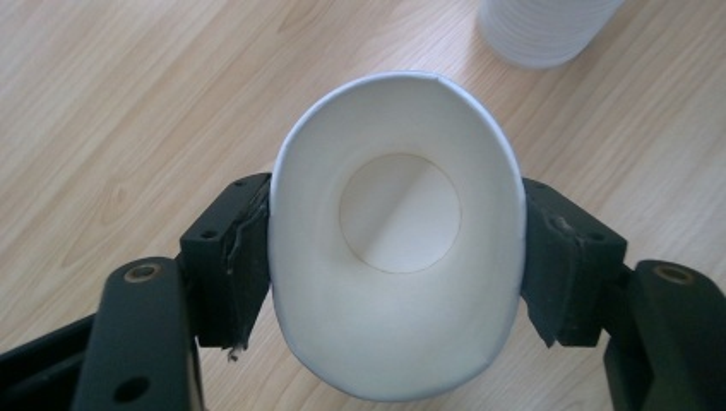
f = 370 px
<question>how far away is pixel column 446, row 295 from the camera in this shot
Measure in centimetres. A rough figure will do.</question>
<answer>It's roughly 11 centimetres from the lens.</answer>
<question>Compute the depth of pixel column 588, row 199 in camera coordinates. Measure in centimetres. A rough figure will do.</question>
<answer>22 centimetres or so.</answer>
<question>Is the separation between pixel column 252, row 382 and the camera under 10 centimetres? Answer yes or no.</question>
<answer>No</answer>
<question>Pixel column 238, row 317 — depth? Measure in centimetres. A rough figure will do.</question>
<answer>Close to 8 centimetres.</answer>
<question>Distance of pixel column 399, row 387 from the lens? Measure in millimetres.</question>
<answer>Close to 89 millimetres.</answer>
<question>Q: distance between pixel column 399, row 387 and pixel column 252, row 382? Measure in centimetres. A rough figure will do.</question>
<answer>17 centimetres or so.</answer>
